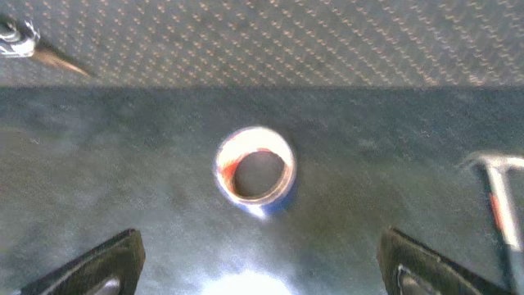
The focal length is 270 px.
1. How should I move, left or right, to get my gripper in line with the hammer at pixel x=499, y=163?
right
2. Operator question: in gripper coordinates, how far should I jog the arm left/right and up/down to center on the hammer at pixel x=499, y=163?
right 9.9in, then down 2.9in
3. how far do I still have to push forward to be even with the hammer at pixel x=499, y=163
6.9in
